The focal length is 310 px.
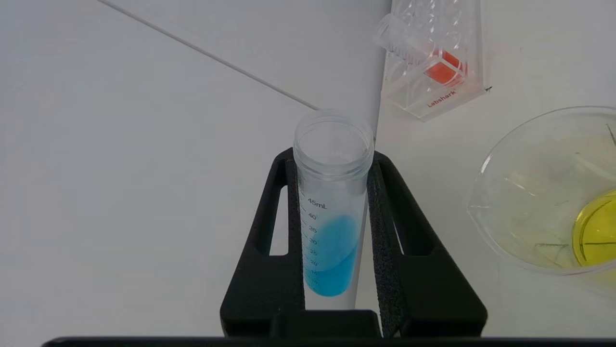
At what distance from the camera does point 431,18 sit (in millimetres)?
386

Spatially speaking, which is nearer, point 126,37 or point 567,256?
point 567,256

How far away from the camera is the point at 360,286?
410 millimetres

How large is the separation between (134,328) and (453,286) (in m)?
0.30

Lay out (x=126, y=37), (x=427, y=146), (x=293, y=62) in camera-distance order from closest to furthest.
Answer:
(x=126, y=37) < (x=427, y=146) < (x=293, y=62)

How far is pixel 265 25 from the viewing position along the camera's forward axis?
16.56 inches

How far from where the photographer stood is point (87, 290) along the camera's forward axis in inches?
10.48

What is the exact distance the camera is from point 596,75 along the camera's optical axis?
246mm

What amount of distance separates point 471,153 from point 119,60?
1.248ft

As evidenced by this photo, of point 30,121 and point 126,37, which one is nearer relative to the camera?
point 30,121

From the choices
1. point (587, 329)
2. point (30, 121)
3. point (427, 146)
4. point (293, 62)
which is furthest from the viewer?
point (293, 62)

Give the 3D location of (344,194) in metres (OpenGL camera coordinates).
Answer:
(0.015, -0.009, -0.119)

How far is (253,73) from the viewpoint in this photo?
39.7 centimetres

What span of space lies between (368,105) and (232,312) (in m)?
0.47

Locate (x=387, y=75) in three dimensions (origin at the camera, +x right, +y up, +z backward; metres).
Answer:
(0.099, 0.115, -0.372)

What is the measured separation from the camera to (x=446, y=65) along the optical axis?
1.014ft

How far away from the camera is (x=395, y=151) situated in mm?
440

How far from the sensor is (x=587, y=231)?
211mm

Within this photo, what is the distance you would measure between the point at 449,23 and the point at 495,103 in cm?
11.7

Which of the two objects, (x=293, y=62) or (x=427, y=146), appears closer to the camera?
(x=427, y=146)

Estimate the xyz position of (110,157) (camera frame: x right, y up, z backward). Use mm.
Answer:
(-188, 13, -298)

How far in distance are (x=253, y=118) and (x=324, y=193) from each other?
0.29 m

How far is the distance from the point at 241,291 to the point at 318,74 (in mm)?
422
